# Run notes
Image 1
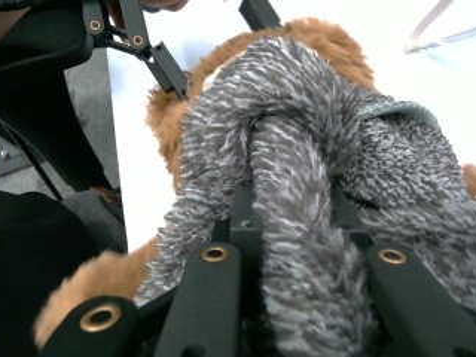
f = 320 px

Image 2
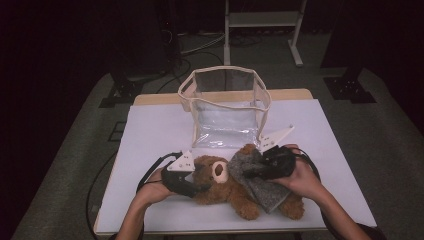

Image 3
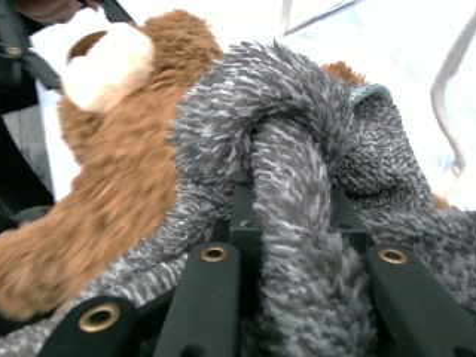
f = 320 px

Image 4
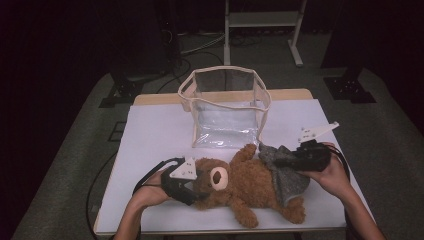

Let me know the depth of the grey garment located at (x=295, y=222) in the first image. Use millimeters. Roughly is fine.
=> 75 mm
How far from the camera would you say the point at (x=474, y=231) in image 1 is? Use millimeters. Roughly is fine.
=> 85 mm
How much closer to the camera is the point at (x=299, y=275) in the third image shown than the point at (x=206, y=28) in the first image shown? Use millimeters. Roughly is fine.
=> 289 mm
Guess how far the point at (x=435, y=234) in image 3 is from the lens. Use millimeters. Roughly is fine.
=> 91 mm
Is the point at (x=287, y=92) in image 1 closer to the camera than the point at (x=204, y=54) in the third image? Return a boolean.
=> true
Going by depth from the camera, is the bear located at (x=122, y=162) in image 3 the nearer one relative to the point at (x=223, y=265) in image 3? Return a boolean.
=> false
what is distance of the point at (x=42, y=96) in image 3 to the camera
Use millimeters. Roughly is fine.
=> 396 mm
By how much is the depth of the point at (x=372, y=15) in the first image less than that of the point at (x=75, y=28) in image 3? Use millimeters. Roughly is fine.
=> 153 mm
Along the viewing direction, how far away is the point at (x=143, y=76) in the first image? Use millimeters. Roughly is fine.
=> 340 mm
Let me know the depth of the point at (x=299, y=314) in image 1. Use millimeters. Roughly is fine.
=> 62 mm
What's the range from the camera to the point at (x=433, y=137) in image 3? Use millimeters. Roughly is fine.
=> 234 mm
